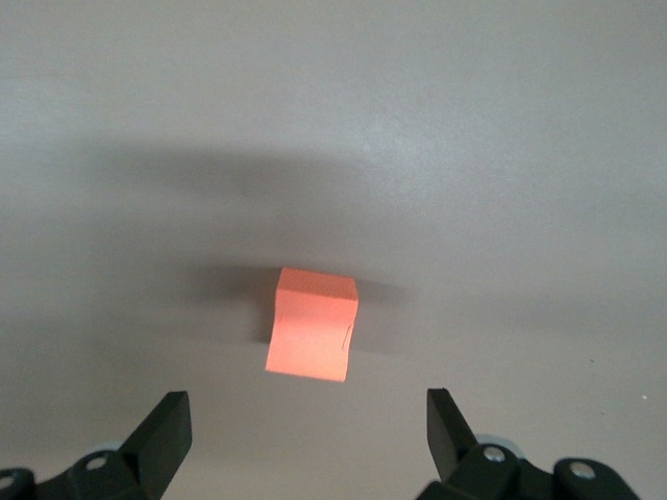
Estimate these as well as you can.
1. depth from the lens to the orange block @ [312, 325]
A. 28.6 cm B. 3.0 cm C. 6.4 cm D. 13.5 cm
A.
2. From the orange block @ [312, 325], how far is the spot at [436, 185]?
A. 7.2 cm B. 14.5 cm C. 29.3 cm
B.
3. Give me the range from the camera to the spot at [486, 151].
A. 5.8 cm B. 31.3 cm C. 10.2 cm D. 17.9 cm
B.
